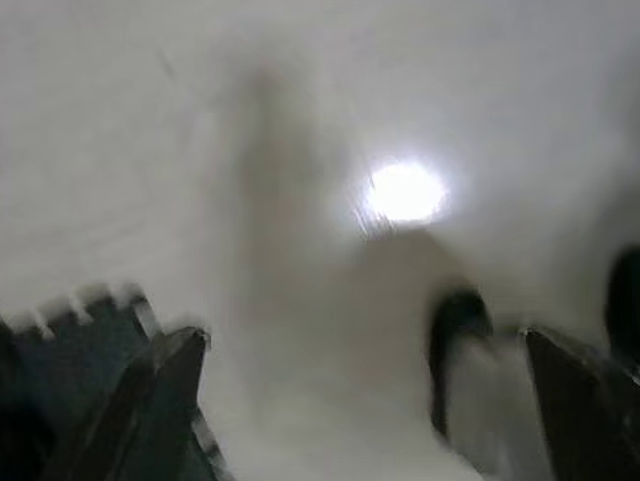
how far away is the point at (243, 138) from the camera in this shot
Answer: Approximately 59.3 centimeters.
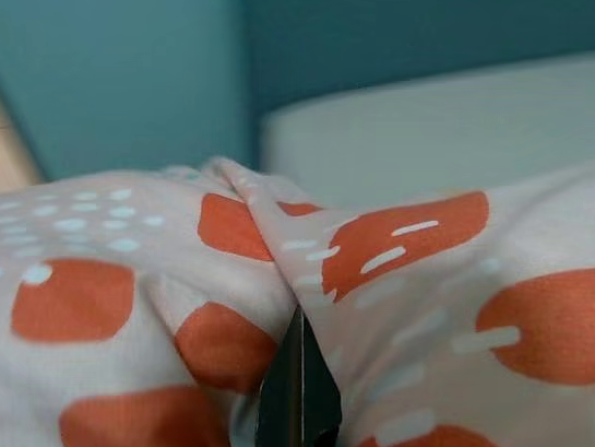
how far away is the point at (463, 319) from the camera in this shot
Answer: Approximately 6.7 centimeters.
